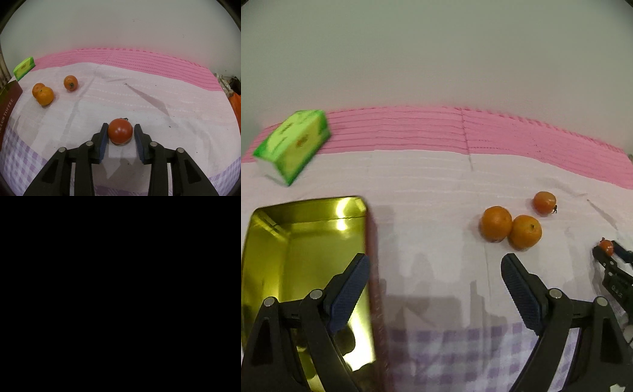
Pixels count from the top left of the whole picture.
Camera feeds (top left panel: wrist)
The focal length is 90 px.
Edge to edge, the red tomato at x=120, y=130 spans 1in.
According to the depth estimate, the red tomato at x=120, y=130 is 4in from the camera.
